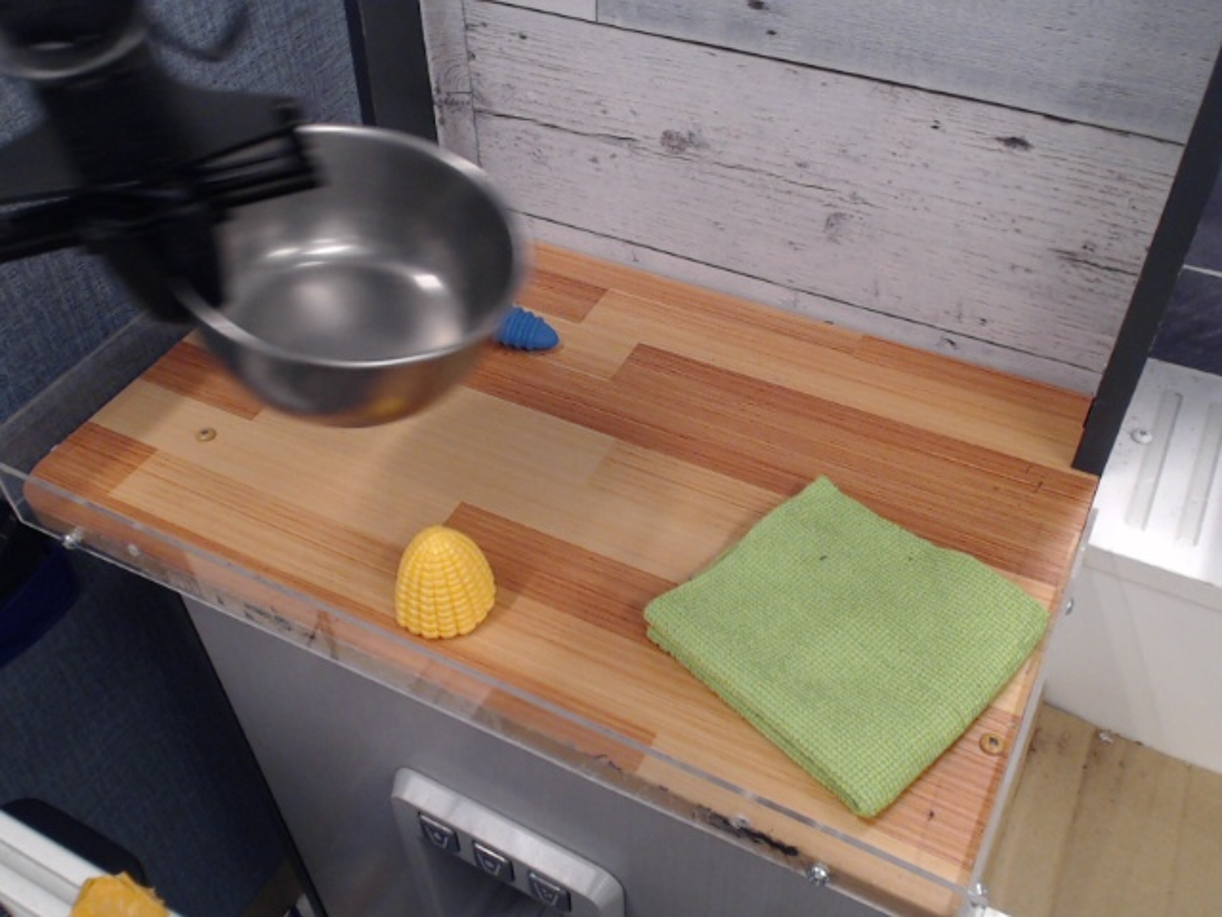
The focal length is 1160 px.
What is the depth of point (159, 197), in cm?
34.9
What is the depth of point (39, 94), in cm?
29.7
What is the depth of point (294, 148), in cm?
35.2
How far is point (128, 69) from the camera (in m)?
0.300
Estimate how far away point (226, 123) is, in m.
0.340
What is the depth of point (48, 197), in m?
0.327
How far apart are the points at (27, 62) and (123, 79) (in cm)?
2.3
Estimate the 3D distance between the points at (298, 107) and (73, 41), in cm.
7.0
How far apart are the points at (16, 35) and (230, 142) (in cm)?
6.3
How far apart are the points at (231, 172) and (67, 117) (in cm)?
5.6
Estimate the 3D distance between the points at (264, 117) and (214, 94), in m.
0.018
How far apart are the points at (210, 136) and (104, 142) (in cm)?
3.1
